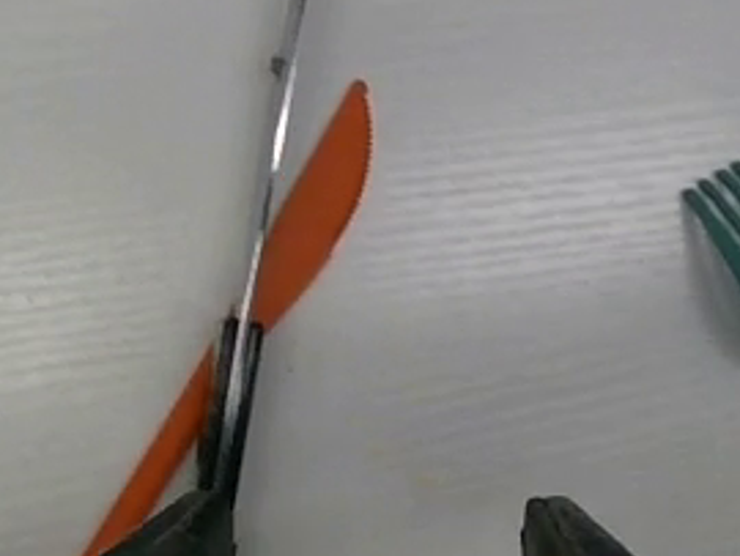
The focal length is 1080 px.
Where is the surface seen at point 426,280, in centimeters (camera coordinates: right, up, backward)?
(1.3, -0.1, -23.7)

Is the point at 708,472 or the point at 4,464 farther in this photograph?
the point at 708,472

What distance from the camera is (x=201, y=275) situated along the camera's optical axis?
0.755 ft

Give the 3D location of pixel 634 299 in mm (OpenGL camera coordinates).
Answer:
(61, -5, -244)

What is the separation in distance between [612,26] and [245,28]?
0.082 m

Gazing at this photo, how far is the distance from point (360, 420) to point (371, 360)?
0.53 inches

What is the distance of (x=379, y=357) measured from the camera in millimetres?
235

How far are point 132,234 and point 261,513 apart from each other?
6.5 cm

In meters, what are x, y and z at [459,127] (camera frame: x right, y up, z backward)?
(0.020, 0.033, -0.241)

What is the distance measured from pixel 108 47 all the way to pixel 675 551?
167 millimetres

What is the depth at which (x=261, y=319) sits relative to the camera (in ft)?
0.754

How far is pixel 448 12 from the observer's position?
0.794 feet

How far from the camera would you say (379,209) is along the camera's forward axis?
237 mm

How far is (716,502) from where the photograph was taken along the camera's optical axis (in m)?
0.244

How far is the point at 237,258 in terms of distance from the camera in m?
0.232

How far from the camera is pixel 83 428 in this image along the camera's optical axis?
22.4cm

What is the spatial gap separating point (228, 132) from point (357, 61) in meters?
0.032

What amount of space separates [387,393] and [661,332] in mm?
65

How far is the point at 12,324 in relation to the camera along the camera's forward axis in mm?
224
